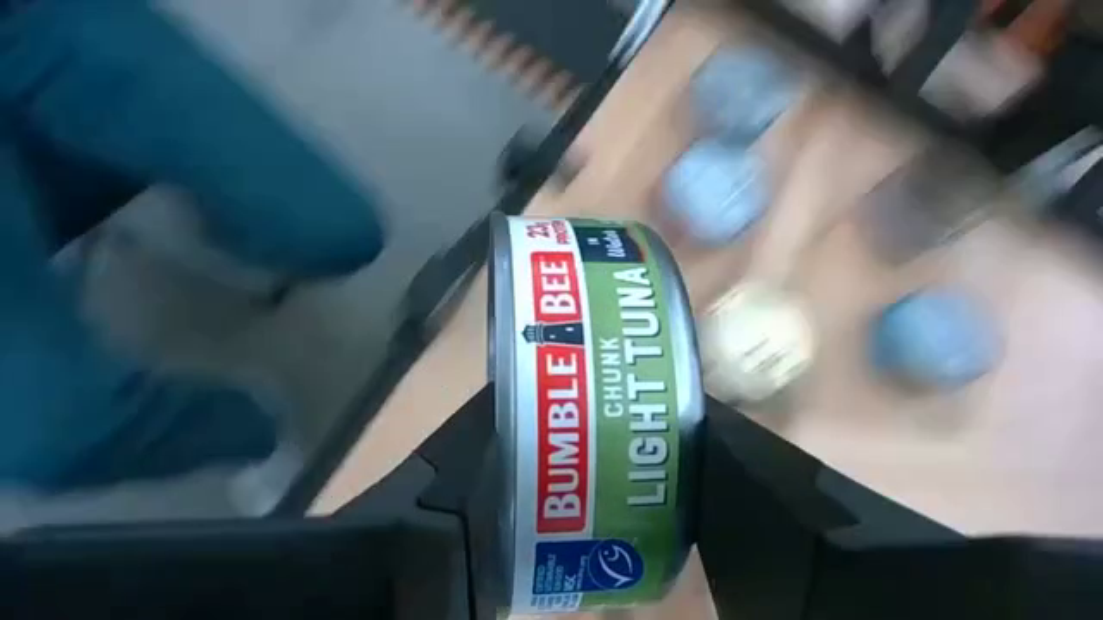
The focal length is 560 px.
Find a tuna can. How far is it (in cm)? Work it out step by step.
Pixel: (593, 405)
Edges: (496, 416), (702, 404)
Span in the image = √((702 − 496)² + (416 − 404)²) = 206 px
Actual span ≈ 3.3 cm
Distance from the camera = focal length × actual span / span in the image = 560 × 3.3 / 206 = 9.0 cm
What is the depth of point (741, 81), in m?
0.488
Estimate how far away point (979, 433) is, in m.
0.470
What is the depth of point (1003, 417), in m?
0.481
